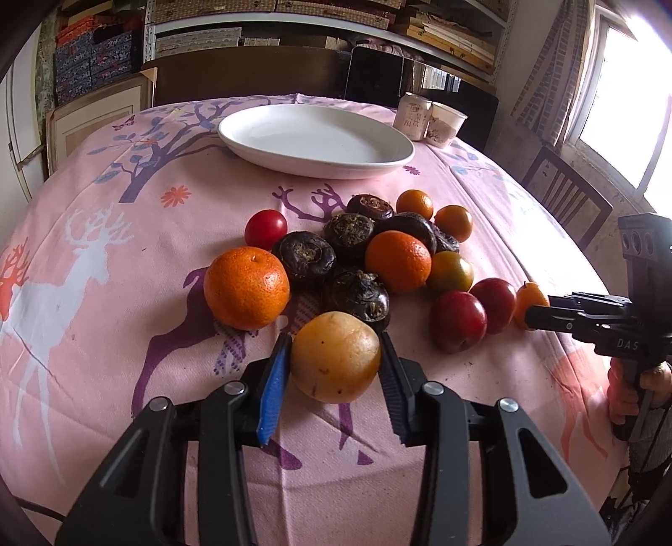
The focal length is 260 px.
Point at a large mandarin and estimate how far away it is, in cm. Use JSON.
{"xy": [247, 288], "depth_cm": 11.8}
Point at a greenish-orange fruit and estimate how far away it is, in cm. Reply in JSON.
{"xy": [450, 273], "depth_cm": 16.1}
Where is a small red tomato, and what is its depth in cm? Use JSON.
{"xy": [266, 229], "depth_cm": 16.6}
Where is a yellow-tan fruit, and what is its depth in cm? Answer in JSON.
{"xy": [336, 357], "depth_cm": 10.0}
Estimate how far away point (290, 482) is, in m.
0.091
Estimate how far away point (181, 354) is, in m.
0.123
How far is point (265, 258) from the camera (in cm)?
13.2
